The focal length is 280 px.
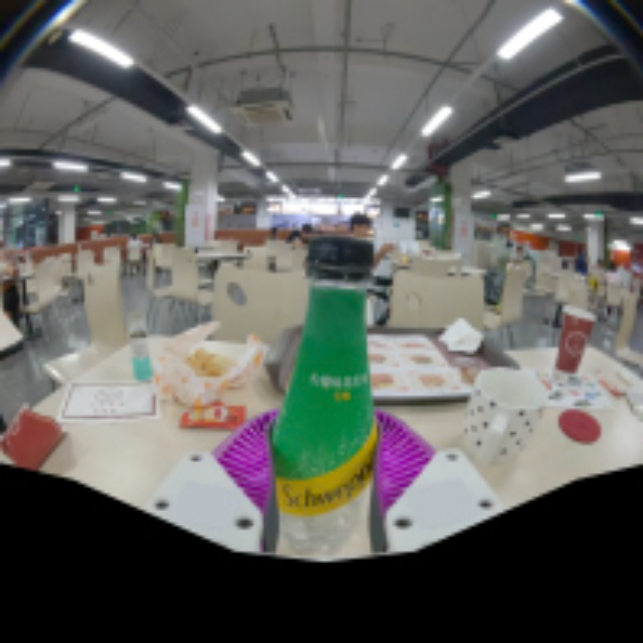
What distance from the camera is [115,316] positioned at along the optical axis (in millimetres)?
1056

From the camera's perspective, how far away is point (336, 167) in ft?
21.882

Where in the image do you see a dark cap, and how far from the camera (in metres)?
(342, 261), 0.092 metres

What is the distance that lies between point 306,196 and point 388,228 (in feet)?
7.533

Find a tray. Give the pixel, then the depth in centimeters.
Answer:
[417, 368], 45.7 centimeters

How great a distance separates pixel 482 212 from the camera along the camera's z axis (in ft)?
20.698

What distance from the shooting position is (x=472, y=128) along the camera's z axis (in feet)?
11.759

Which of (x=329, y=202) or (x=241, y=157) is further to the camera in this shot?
(x=329, y=202)

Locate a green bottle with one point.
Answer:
(326,430)

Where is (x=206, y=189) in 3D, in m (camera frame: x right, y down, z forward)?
(-2.925, -3.256, 6.158)

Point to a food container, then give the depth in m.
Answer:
(202, 365), 0.375 m

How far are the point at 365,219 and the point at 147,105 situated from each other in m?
3.599

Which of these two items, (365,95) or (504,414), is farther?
(365,95)

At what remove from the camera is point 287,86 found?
3421 mm

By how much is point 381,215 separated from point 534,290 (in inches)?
176.54

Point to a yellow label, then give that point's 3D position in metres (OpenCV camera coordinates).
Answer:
(323,495), at (0.000, 0.070, 0.099)

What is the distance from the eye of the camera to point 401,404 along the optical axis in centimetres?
36.7

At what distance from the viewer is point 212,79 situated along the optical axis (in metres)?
2.940

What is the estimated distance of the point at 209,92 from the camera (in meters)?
3.313

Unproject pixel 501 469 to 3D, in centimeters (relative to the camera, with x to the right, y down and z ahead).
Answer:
(18.9, 16.2, 22.3)

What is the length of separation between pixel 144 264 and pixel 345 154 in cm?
574.6

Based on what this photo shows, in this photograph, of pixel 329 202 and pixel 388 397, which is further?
pixel 329 202

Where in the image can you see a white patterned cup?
(504,420)
